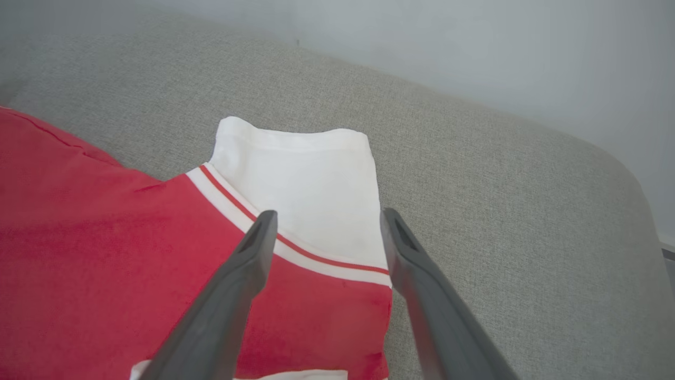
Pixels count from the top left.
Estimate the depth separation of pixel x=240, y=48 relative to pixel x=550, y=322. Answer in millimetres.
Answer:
78 mm
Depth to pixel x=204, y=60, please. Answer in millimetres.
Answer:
252 mm
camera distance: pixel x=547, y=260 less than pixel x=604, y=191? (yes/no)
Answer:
yes
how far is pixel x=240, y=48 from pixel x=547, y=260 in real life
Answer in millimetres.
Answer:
360 mm
